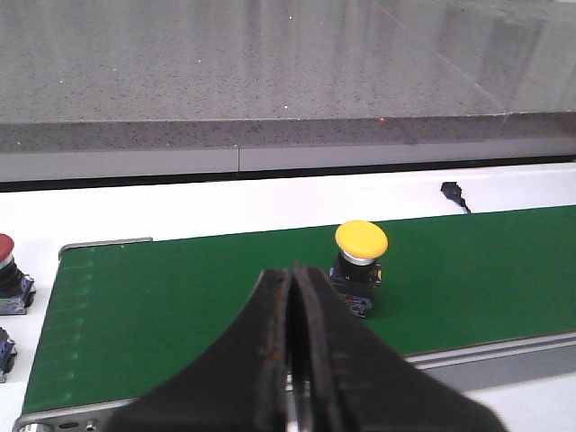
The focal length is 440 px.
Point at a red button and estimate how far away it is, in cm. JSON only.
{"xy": [6, 243], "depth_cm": 38.3}
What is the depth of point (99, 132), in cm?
52.1
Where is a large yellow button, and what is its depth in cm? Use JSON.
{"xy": [361, 238], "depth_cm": 32.2}
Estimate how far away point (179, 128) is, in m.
0.53
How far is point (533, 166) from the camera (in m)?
0.69
